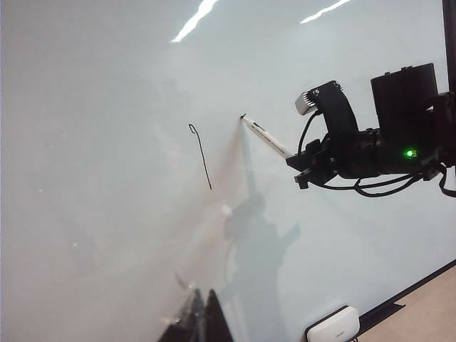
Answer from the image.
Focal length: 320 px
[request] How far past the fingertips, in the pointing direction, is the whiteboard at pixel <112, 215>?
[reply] 33.4 centimetres
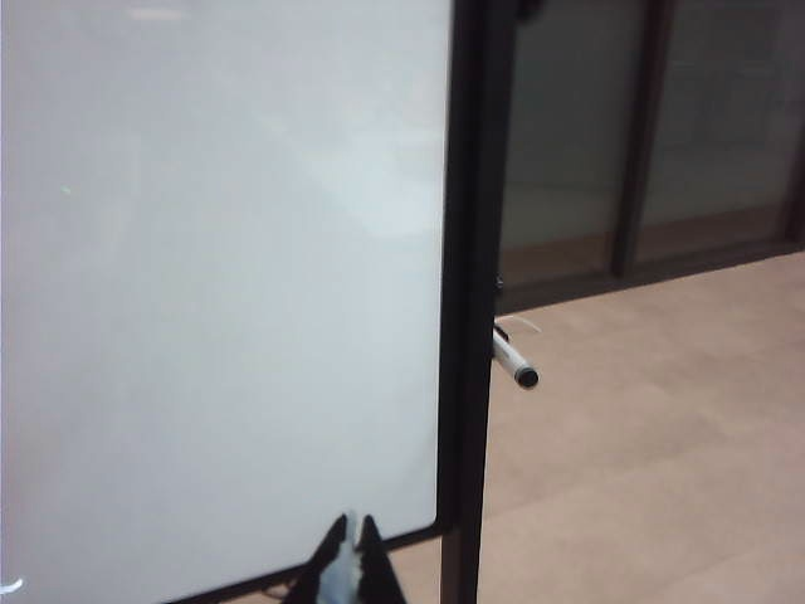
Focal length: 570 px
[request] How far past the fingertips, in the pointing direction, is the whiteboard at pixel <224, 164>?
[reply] 24.5 centimetres
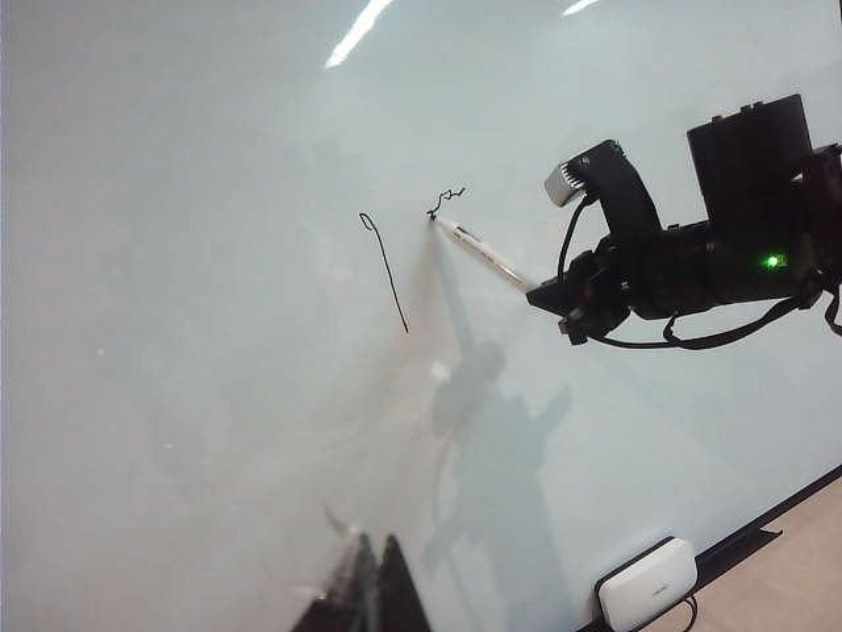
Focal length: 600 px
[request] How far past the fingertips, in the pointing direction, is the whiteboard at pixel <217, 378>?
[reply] 34.1 centimetres
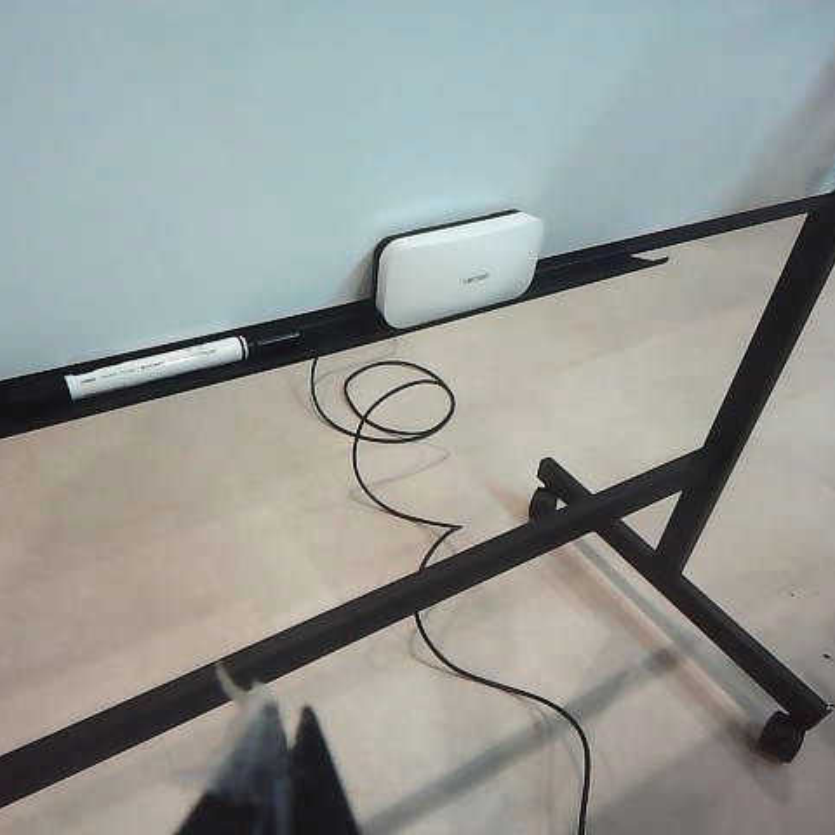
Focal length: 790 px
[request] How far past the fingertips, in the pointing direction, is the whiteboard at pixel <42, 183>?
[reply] 32.9 centimetres
